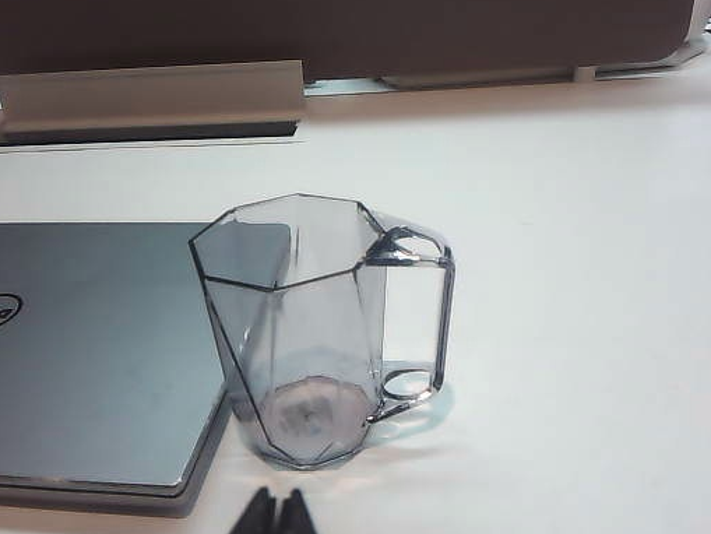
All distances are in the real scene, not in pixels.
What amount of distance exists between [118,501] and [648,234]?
369 millimetres

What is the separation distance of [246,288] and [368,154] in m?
0.40

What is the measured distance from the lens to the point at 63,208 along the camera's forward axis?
54.7 cm

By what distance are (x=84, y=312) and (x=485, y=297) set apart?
241 millimetres

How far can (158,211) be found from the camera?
0.53 metres

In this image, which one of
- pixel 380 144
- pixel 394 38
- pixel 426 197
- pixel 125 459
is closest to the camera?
pixel 125 459

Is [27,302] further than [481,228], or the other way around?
[481,228]

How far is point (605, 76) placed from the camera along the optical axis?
0.76m

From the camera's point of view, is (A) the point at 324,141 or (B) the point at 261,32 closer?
(A) the point at 324,141

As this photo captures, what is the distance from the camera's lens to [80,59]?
75.0cm

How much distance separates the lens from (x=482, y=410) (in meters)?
0.31

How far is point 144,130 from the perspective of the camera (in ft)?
2.33

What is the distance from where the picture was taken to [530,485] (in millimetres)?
271

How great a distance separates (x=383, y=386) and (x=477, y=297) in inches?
4.41

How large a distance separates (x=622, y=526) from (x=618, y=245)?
226 millimetres

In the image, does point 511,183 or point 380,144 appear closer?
point 511,183

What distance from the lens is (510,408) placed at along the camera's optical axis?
0.31m

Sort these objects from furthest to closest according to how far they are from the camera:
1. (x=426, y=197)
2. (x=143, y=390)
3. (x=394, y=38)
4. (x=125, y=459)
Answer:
1. (x=394, y=38)
2. (x=426, y=197)
3. (x=143, y=390)
4. (x=125, y=459)

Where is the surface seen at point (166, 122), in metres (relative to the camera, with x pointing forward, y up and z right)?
(0.730, 0.167, -0.218)

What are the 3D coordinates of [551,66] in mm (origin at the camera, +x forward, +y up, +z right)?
(718, 224, 218)

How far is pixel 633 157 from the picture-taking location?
1.819 feet

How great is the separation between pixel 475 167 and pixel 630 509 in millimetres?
356

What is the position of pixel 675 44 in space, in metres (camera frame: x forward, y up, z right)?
(0.700, 0.241, 0.346)
